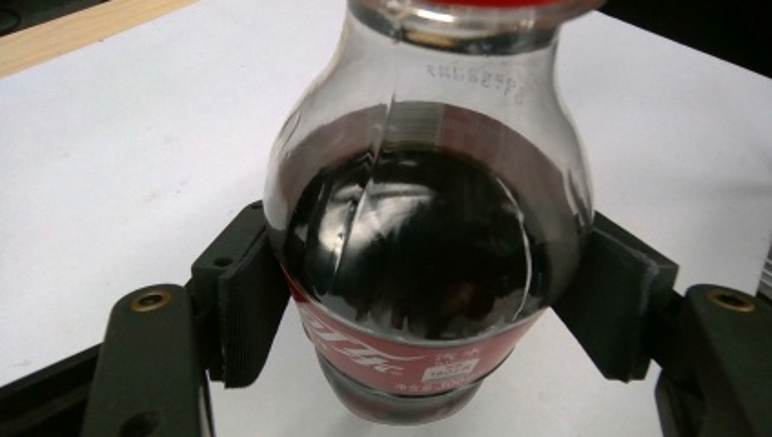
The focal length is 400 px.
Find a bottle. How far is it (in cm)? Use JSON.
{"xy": [430, 208], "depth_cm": 6.5}
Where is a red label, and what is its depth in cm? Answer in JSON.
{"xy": [403, 368], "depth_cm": 7.8}
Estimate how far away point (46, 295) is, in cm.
20.7
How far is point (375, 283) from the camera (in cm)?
6.7
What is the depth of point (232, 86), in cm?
31.3
